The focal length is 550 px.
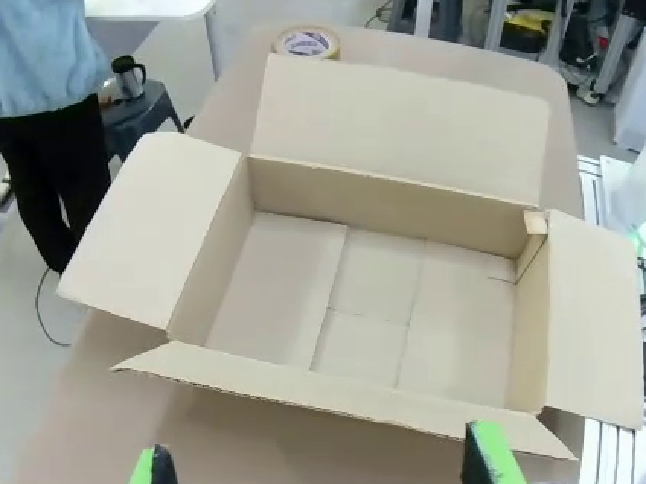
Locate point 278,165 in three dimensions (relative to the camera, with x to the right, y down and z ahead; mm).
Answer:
(-52, -91, 642)

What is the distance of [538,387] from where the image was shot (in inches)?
19.00

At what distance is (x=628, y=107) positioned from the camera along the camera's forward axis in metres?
2.011

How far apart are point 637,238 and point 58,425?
3.095ft

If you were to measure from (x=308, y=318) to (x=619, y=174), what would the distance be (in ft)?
2.387

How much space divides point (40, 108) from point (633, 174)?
3.578ft

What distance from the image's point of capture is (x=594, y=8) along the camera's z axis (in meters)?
2.529

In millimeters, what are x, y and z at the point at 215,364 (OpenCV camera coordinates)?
(-87, 100, 436)

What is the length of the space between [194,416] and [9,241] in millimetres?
1593

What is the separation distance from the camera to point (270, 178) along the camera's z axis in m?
0.664

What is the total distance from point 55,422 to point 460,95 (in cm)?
59.1

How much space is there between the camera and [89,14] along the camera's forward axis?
43.22 inches

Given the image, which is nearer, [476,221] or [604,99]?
[476,221]

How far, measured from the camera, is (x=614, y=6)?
207.8cm

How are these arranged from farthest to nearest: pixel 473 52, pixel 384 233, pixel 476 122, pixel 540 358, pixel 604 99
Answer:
pixel 604 99 > pixel 473 52 > pixel 384 233 > pixel 476 122 > pixel 540 358

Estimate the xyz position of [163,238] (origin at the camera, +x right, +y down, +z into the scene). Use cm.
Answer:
(-16.2, -0.5, 54.9)

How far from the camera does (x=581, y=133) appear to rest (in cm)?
220.8

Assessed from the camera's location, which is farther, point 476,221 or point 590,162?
point 590,162

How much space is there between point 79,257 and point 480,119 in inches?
18.30

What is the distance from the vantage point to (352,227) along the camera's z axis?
2.315 feet

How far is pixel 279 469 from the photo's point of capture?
520 mm

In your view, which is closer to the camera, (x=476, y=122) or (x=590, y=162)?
(x=476, y=122)

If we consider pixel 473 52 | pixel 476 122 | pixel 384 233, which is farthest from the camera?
pixel 473 52
